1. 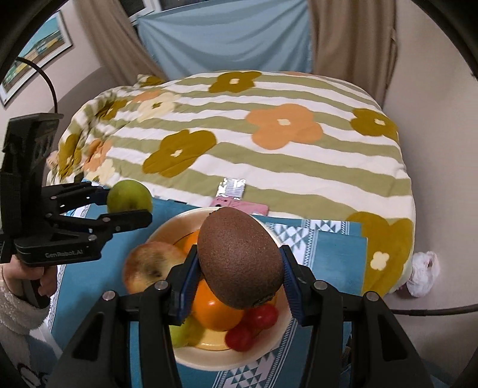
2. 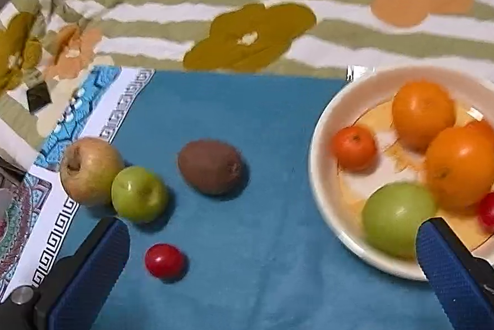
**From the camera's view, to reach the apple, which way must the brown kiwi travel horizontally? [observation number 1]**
Left.

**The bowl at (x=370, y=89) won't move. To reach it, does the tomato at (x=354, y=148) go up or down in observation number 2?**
Up.

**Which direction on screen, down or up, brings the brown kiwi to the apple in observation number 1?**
Up.

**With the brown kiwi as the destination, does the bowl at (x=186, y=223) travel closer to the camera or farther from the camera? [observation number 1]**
Closer.

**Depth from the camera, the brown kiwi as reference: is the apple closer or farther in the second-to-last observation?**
Farther.

